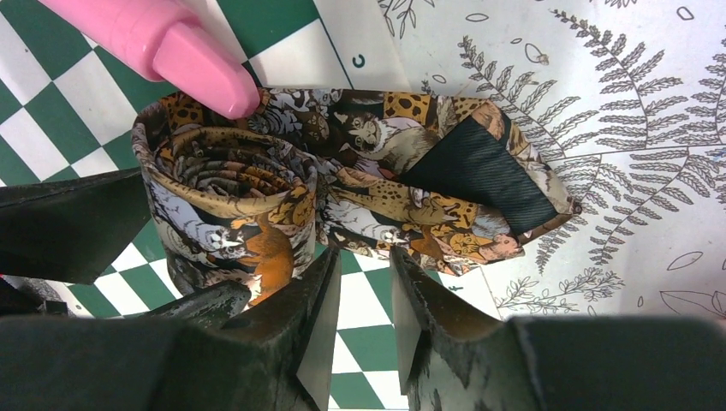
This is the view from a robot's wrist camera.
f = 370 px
### From where the camera sits, does point (239, 179) lie nearer than point (107, 192)?
yes

### Given point (373, 266) and point (562, 214), return the one closer to the camera.
point (562, 214)

### Would point (354, 69) be more than 0.2 meters from the camera in this shot?
no

